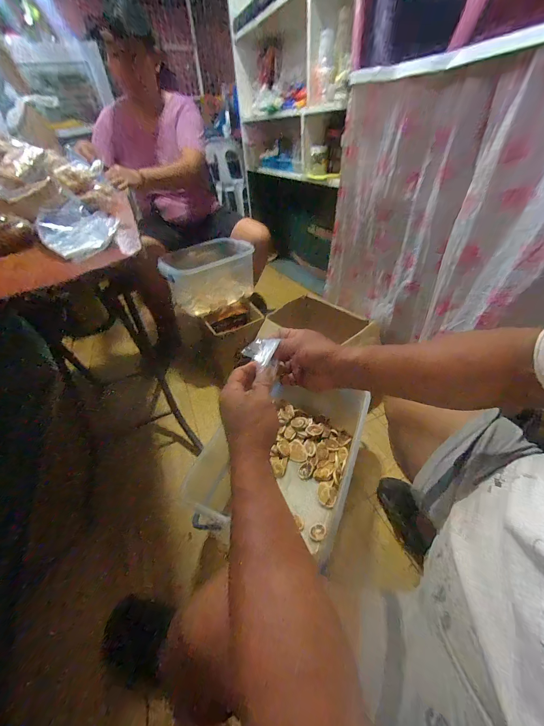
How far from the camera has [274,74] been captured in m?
1.586

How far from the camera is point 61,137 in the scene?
4.402 ft

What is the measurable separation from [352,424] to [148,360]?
0.837 metres

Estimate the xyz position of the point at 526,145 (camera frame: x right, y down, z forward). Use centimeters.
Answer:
(44.7, -38.1, 50.1)

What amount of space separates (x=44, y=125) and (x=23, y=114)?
7.4 cm

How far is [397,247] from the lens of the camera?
36.59 inches

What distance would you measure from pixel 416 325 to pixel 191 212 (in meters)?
1.001

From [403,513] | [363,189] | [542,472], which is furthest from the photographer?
[363,189]

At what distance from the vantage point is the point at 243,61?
1.538 meters

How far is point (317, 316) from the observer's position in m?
1.113

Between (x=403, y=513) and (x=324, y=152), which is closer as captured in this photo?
(x=403, y=513)

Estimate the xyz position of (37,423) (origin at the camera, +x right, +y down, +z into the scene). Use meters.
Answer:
(-0.667, 0.171, 0.812)

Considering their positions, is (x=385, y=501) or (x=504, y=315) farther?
(x=385, y=501)

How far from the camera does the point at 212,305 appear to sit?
1174 millimetres

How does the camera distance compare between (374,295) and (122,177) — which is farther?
(374,295)

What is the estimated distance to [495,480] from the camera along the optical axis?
32.8 cm

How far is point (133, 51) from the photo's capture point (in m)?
0.892

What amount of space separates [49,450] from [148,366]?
1.350 feet

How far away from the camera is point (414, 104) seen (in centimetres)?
69.7

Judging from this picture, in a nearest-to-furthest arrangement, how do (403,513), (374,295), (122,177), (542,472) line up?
1. (542,472)
2. (403,513)
3. (122,177)
4. (374,295)

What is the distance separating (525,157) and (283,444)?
0.866 metres

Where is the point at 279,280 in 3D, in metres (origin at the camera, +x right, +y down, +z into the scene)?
(0.054, -0.598, 2.057)

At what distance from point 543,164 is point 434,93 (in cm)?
34.9
